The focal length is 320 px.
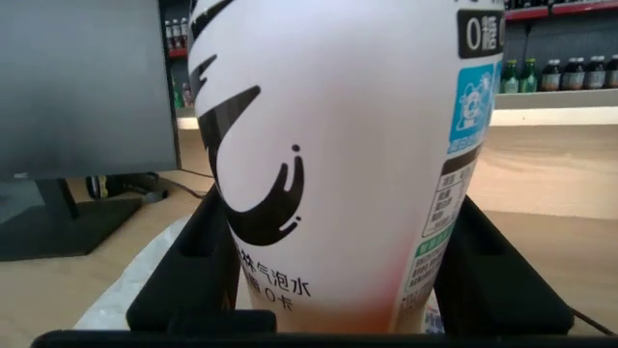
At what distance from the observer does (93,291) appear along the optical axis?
15.61 inches

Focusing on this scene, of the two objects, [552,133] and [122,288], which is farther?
[552,133]

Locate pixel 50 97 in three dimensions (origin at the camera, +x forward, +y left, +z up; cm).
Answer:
(47.8, 39.4, 11.7)

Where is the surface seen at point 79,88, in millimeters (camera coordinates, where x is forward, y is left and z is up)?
(473, 345, 129)

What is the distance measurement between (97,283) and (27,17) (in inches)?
15.55

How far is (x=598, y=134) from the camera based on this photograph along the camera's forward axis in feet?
1.534

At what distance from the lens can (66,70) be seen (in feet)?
1.533

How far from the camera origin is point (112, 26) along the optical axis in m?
0.448

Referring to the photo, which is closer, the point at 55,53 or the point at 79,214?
the point at 55,53

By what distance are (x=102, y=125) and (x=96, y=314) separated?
40.8 centimetres

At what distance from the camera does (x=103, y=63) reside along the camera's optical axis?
462mm

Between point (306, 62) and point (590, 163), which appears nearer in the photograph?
point (306, 62)

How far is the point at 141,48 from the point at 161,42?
0.032m

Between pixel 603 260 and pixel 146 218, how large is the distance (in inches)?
27.12

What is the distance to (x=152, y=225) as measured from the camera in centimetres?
54.1

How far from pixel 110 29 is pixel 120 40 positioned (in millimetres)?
19

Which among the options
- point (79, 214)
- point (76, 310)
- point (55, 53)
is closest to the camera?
point (76, 310)

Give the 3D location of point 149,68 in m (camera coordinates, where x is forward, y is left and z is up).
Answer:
(0.459, 0.232, 0.154)

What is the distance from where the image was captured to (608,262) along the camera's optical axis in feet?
1.286

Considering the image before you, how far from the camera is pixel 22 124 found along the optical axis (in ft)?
1.611

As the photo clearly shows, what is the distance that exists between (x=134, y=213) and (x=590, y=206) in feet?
2.595

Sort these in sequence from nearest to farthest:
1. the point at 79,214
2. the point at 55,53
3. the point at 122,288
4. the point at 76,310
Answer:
the point at 122,288
the point at 76,310
the point at 55,53
the point at 79,214

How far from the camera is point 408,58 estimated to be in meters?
0.052
